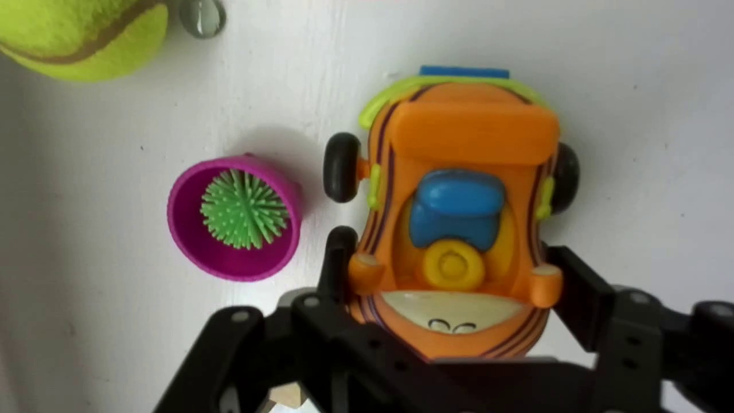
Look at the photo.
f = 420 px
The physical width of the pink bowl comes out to 57mm.
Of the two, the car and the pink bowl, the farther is the pink bowl.
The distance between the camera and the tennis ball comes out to 140mm.
